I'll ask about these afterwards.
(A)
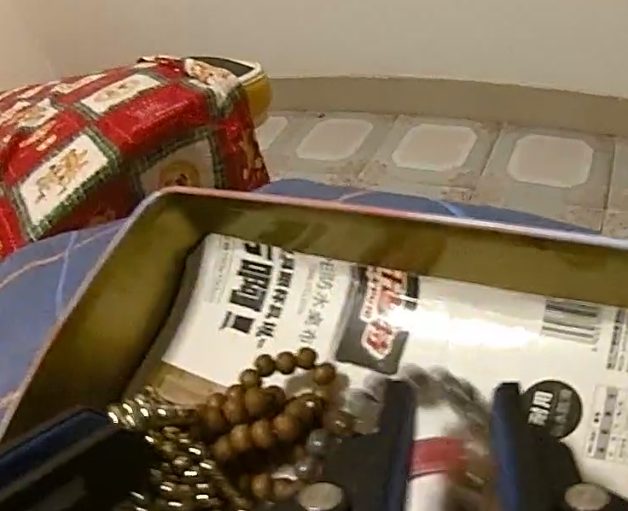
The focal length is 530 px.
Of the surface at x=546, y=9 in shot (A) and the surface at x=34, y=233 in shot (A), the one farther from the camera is the surface at x=546, y=9 in shot (A).
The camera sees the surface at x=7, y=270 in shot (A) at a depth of 283 mm.
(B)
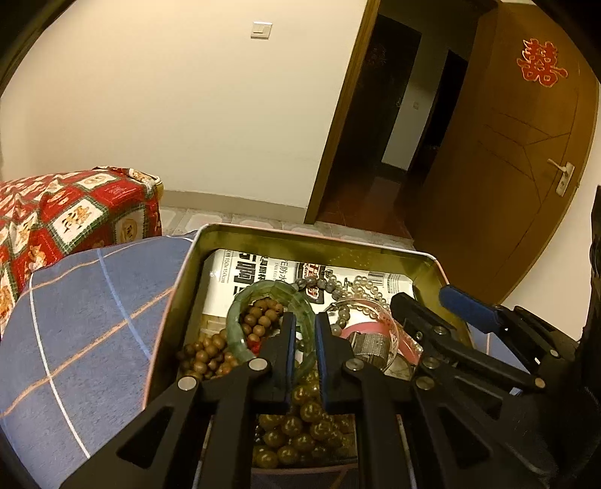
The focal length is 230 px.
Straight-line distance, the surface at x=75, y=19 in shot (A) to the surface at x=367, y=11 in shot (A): 1224 mm.
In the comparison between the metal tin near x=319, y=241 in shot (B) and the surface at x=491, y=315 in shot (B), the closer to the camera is the surface at x=491, y=315 in shot (B).
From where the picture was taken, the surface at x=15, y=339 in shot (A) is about 241 mm away.
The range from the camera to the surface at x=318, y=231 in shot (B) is 1355 mm.
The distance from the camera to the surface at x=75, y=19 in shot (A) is 1727 mm.
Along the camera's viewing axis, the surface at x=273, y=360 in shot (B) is 84 mm out.
